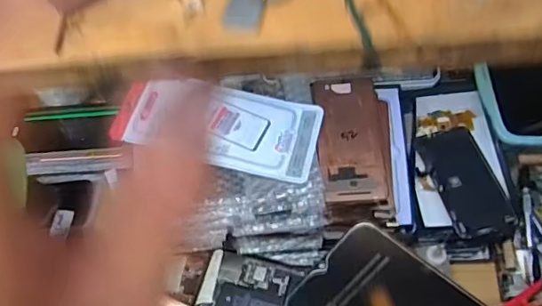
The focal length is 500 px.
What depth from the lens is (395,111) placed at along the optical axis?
1.867 feet

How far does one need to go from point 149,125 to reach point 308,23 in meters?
0.33

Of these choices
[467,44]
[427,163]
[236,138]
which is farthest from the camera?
[427,163]

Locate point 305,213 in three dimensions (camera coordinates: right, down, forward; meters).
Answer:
(0.034, 0.059, 0.498)

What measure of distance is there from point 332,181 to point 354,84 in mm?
123

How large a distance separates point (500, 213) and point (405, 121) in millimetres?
140

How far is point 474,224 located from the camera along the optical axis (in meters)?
0.53

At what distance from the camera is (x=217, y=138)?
0.52 meters

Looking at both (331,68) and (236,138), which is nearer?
(331,68)

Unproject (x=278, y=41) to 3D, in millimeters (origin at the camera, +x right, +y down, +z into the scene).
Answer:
(3, -49, 220)

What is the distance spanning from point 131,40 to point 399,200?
1.199 feet

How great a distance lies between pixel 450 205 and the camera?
0.54 meters

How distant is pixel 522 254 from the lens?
1.760ft

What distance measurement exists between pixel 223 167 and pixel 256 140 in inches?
1.76

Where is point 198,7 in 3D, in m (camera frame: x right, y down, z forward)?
(-0.034, -0.068, 0.236)

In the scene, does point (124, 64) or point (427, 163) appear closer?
point (124, 64)

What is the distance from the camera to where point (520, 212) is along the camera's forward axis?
0.56 metres

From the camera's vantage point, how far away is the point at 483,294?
1.781ft

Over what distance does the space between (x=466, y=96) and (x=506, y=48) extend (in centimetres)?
42.4

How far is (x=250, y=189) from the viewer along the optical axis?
0.50 metres

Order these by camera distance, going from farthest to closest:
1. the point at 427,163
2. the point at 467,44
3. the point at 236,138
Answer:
the point at 427,163
the point at 236,138
the point at 467,44

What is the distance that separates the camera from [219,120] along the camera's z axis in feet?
1.73

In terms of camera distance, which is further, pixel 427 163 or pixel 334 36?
pixel 427 163
